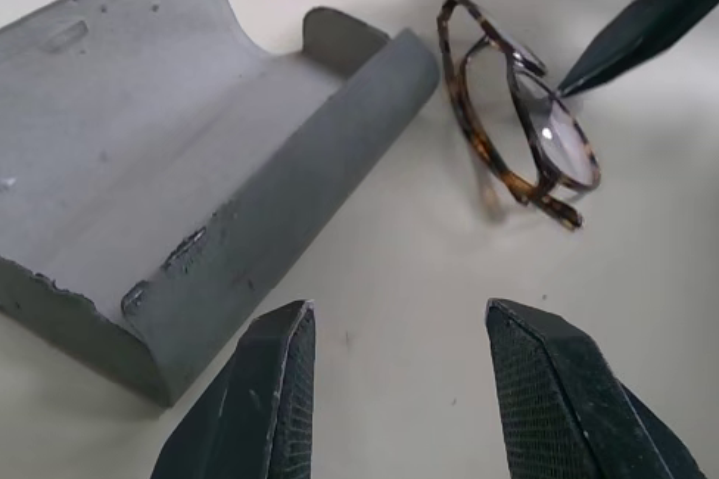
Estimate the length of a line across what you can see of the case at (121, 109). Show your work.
Real size ≈ 10.9 cm
Opposite edges: (15, 21), (299, 256)
Size in the image = √((299 - 15)² + (256 - 21)²) = 369 px
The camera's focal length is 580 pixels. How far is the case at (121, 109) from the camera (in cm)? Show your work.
Depth = focal length · real size / size in the image = 580 · 10.9 / 369 = 17.1 cm
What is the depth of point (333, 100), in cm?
17.1
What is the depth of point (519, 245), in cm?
18.6
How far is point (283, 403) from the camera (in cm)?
7.2
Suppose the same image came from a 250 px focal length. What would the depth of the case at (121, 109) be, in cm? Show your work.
Depth = focal length · real size / size in the image = 250 · 10.9 / 369 = 7.4 cm
